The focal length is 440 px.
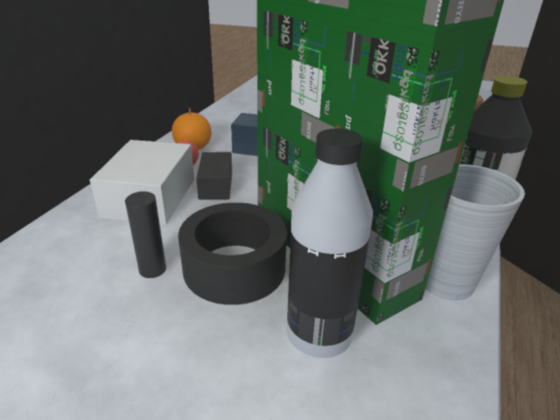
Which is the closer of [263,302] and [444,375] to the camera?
[444,375]

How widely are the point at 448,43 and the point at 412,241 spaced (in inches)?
6.15

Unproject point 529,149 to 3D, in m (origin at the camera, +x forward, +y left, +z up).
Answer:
(1.462, -0.786, 0.192)

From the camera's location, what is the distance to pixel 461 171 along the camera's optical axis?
0.43 meters

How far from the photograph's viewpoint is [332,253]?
1.024 feet

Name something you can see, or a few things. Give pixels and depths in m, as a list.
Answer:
- bottle (328,248): 0.310 m
- cup (472,229): 0.381 m
- box (214,176): 0.561 m

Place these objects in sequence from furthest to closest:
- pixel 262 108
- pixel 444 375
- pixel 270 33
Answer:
pixel 262 108 → pixel 270 33 → pixel 444 375

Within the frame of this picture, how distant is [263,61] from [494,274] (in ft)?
1.04

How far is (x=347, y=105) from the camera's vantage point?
1.144ft

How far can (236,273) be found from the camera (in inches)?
15.68

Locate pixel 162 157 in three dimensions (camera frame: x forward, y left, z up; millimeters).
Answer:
(554, 150, 66)

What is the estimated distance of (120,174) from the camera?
0.52 meters

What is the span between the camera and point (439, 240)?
40.5cm

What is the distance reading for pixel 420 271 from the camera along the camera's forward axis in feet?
1.32

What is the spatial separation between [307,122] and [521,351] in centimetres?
121.5

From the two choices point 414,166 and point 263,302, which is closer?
point 414,166

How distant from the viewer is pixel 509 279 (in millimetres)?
1560

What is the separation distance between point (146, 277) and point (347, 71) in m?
0.28
